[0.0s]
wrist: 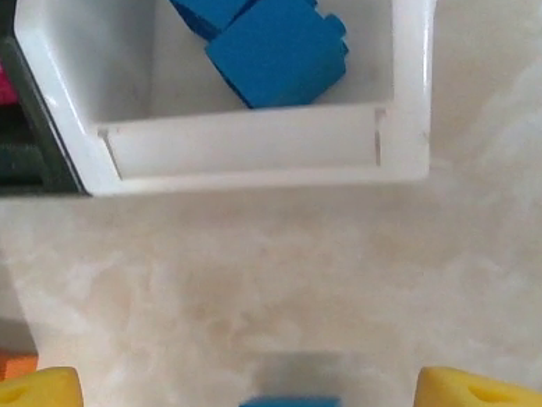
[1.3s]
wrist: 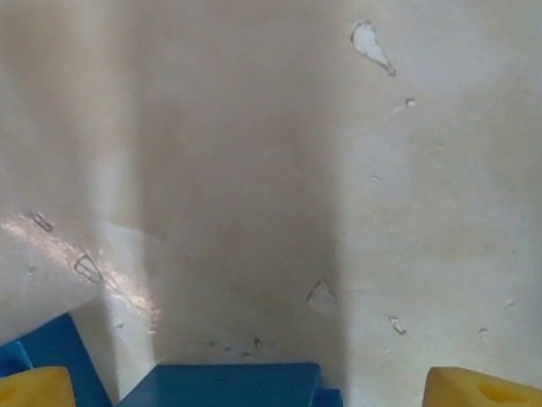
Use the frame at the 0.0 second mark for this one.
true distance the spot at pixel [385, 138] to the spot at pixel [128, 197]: 0.114 m.
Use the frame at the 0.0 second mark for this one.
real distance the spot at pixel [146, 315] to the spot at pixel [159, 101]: 0.090 m.
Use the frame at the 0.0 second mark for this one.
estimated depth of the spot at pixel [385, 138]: 0.170 m.
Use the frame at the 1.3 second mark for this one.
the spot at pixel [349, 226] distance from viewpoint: 0.117 m.
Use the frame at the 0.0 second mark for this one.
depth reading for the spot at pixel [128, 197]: 0.230 m.
